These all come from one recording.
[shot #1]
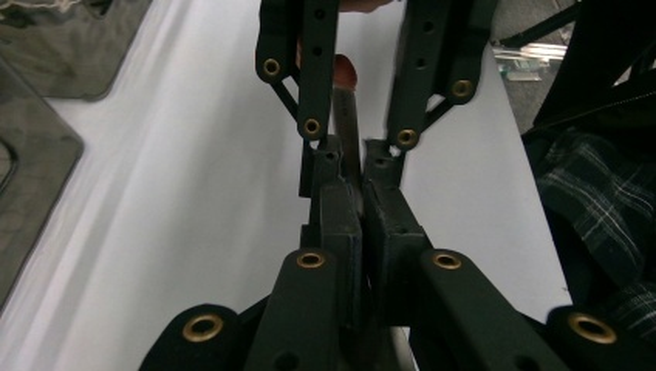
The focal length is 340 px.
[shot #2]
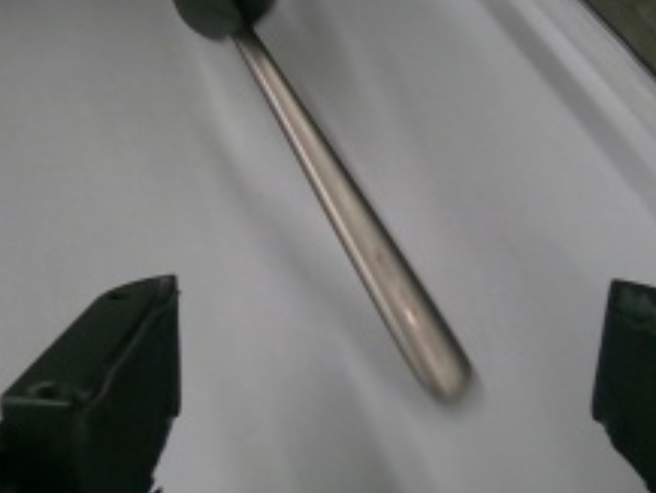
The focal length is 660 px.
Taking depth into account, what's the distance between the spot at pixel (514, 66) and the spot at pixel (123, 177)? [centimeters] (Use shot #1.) about 116.4 cm
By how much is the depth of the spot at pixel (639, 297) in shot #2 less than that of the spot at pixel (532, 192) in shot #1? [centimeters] 10.1 cm
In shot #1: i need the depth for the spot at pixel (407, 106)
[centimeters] about 10.7 cm
